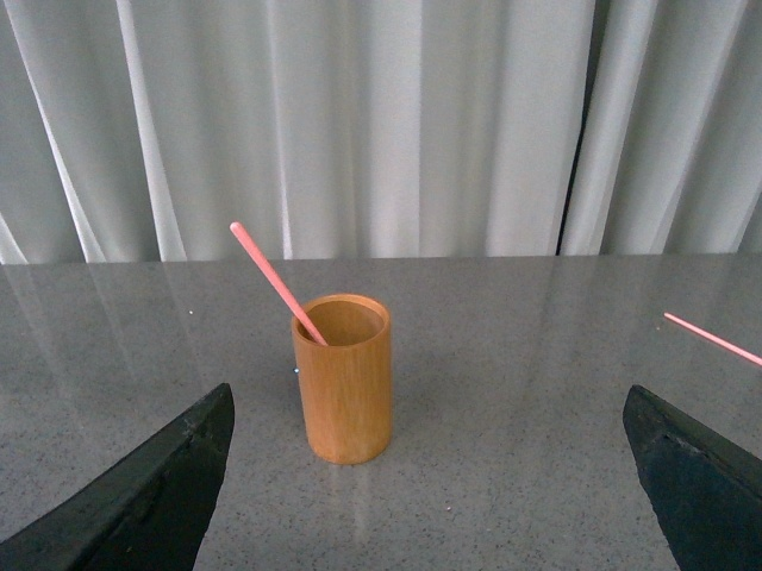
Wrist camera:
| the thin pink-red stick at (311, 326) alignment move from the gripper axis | 7 cm to the left / 15 cm down. |
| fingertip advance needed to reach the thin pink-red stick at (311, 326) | 24 cm. |
